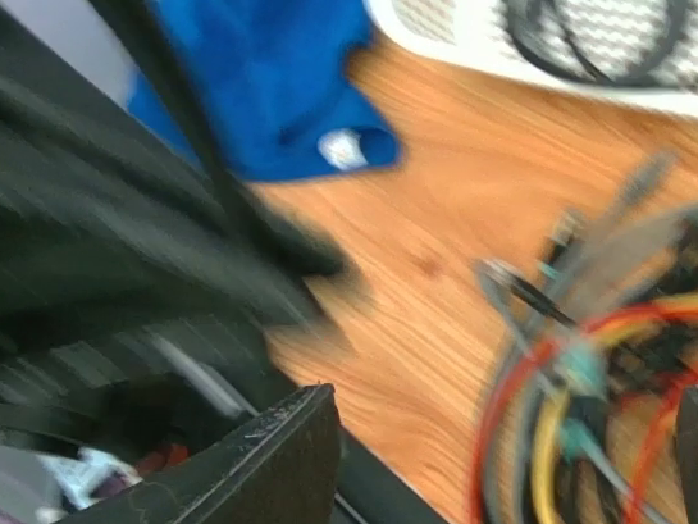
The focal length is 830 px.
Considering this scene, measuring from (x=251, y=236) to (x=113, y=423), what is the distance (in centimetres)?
41.3

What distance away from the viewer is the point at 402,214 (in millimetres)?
581

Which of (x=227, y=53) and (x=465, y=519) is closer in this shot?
(x=465, y=519)

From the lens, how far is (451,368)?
20.32 inches

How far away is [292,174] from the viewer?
640 mm

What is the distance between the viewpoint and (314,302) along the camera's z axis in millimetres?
165

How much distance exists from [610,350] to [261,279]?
314mm

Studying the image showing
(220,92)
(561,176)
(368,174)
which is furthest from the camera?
(220,92)

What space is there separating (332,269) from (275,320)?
1.5 cm

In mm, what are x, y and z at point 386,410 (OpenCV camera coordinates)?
(25, 95, 529)

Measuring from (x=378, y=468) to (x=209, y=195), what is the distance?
15.40 inches

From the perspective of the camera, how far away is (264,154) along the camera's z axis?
2.153ft

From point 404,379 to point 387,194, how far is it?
5.49 inches

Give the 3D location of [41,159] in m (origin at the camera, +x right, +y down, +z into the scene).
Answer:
(-0.052, -0.018, 0.158)

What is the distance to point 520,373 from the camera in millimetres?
470

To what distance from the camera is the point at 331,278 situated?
0.547 ft

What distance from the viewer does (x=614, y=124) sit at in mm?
523

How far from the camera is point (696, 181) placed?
478 mm

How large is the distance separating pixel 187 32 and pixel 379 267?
27.4 centimetres

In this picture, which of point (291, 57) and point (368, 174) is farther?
point (291, 57)

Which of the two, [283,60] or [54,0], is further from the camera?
[54,0]

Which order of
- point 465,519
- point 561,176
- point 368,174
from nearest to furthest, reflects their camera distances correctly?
point 465,519 < point 561,176 < point 368,174

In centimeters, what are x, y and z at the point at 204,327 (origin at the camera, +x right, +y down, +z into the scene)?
(-2.8, 1.3, 17.4)
